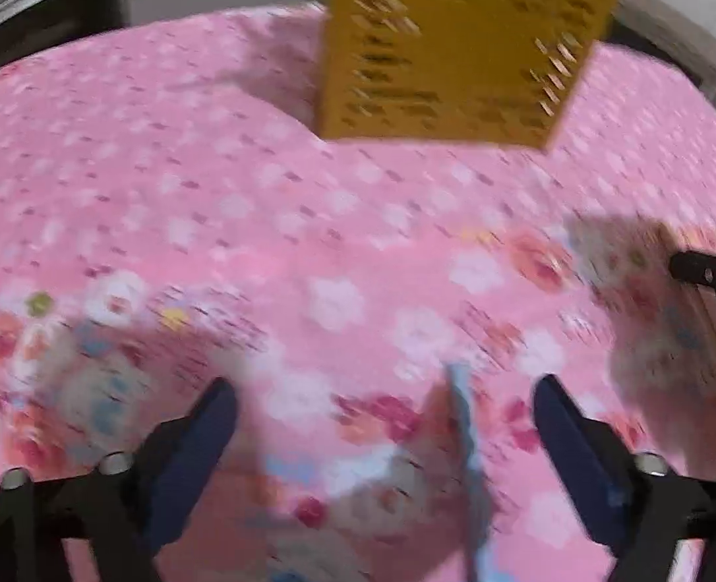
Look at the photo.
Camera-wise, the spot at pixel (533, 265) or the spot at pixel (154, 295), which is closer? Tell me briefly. Should be the spot at pixel (154, 295).
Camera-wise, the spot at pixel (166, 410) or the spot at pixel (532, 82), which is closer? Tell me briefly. Should be the spot at pixel (166, 410).
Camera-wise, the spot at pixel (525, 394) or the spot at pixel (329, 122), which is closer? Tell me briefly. Should be the spot at pixel (525, 394).
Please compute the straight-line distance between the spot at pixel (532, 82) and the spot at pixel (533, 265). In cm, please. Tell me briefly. Close to 10.8cm.
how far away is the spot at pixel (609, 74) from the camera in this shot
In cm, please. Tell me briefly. Looks like 34.1cm.
